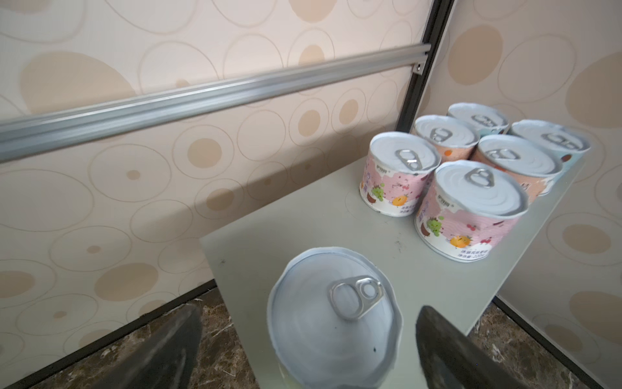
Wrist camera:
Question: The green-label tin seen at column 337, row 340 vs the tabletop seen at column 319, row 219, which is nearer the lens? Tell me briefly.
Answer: Going with the green-label tin.

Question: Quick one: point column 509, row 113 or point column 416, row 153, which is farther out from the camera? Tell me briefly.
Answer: Point column 509, row 113 is the more distant one.

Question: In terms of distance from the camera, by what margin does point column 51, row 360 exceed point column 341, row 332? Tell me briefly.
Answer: Roughly 0.338 m farther from the camera.

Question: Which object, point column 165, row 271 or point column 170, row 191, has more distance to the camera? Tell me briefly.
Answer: Point column 165, row 271, it's more distant.

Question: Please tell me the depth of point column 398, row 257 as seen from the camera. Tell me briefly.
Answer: The depth is 0.216 m.

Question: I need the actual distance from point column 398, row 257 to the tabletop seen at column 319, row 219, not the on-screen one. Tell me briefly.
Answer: Somewhere around 0.089 m.

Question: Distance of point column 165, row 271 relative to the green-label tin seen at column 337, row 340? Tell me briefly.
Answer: Somewhere around 0.524 m.

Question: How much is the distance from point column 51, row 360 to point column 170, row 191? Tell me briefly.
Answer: Close to 0.436 m.

